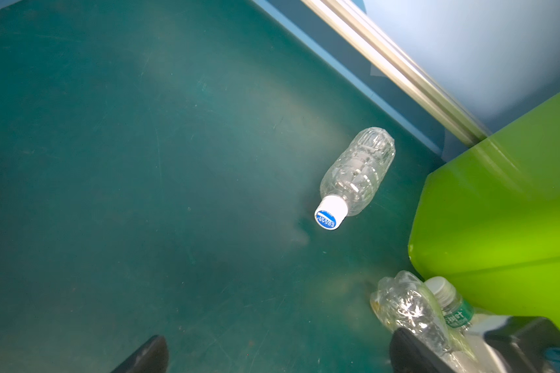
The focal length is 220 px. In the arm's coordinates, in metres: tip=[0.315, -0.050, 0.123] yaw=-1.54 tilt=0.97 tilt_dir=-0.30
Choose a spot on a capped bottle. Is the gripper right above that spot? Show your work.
Capped bottle: at (357, 173)
Going straight down, the gripper lands at: (218, 325)
Error right in the image ≈ 0.119 m
Error up in the image ≈ 0.133 m
Image right, in the arm's axes = (cos(yaw), sin(yaw)) = (cos(-1.54), sin(-1.54)) = (0.031, -1.000)
Image up, in the arm's axes = (-sin(yaw), cos(yaw)) = (1.000, 0.031)
Move = error right × image right + error up × image up = 0.119 × (0.031, -1.000) + 0.133 × (1.000, 0.031) = (0.137, -0.115) m
New position = tip + move = (0.315, -0.050) + (0.137, -0.115) = (0.452, -0.165) m
Length of the move = √(0.137² + (-0.115)²) = 0.179 m
Lined up (within 0.02 m)? 0.179 ≥ 0.02, so no
